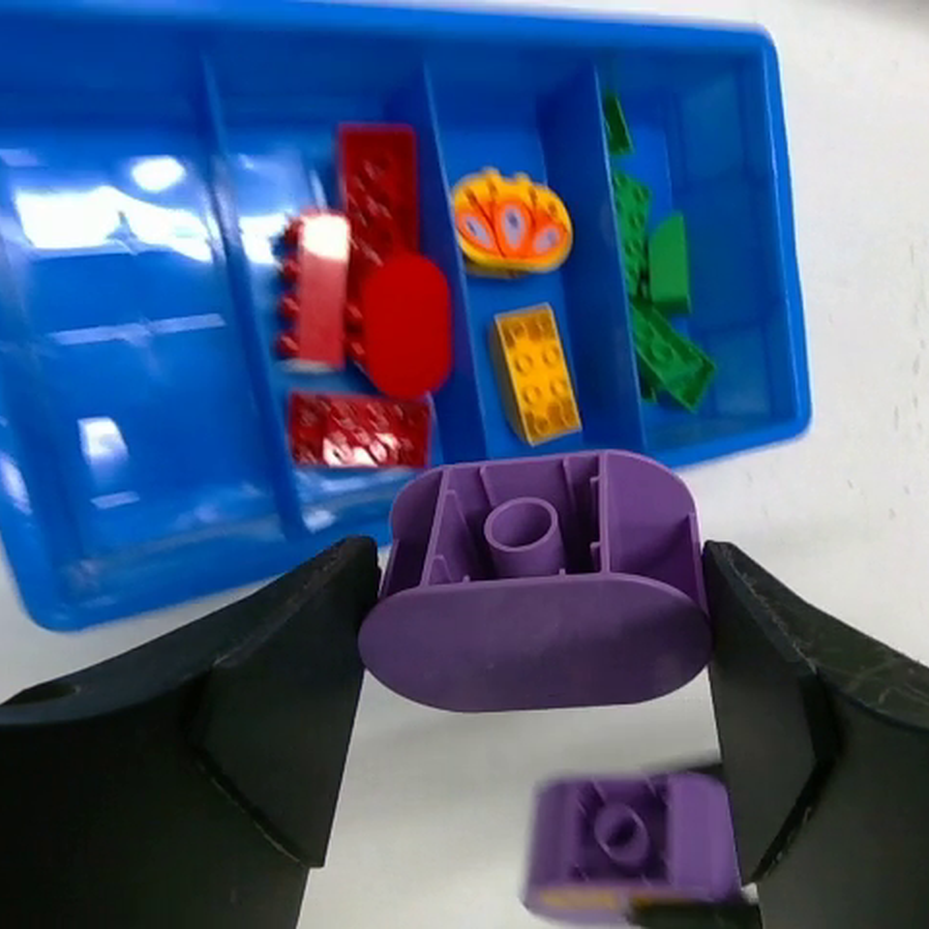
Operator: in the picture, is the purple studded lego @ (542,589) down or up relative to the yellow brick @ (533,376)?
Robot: Down.
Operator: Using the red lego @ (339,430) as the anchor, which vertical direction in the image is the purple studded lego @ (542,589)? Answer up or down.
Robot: Down.
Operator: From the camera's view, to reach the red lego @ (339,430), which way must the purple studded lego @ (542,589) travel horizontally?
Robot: Left.
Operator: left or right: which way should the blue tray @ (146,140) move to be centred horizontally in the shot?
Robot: Right.
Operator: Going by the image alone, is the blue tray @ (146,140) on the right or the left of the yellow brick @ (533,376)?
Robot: Left.
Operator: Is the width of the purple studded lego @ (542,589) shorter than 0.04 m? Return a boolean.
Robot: False
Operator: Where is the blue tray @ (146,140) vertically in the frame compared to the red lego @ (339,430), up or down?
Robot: Up.
